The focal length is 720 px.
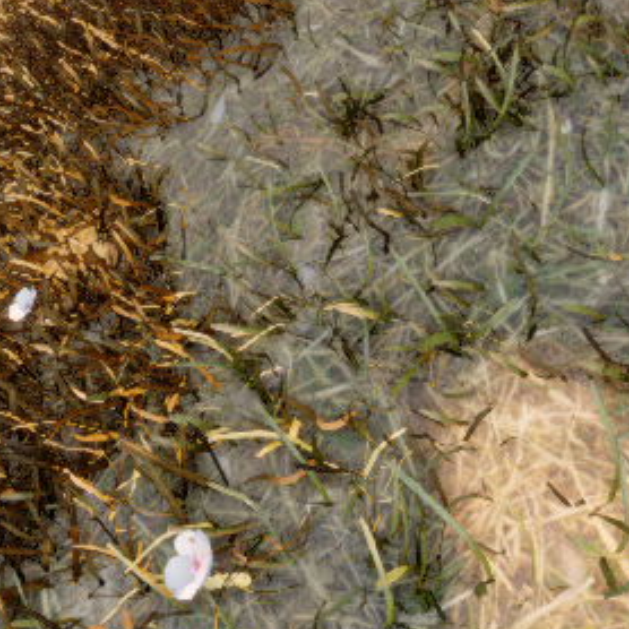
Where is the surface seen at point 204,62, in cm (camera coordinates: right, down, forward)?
(-73, -167, 453)

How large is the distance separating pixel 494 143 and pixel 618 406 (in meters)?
1.17

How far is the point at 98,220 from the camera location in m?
4.17

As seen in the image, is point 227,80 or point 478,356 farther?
point 227,80

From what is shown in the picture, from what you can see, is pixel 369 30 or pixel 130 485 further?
pixel 369 30

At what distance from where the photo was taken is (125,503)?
319 centimetres

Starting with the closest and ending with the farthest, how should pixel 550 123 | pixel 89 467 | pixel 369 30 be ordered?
pixel 550 123 → pixel 89 467 → pixel 369 30

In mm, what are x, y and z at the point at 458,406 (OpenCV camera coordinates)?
(499, 294, 2647)

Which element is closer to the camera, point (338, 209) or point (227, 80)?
point (338, 209)

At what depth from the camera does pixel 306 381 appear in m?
3.08

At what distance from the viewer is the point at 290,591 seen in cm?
278

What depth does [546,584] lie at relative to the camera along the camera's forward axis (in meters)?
2.30

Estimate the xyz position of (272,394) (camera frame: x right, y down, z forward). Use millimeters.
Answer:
(-181, 309, 3154)

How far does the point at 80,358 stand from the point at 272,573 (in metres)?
1.78

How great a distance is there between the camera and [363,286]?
299 cm

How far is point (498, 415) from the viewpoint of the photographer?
2552 millimetres

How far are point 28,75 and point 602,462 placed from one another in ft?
16.4

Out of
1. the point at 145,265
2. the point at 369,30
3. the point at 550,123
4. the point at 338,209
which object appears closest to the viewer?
the point at 550,123

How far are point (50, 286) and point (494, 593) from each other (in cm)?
291

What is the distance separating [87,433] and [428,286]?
1807 millimetres

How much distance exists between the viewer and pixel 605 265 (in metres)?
2.51

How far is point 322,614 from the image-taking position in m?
2.68

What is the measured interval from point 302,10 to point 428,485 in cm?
288
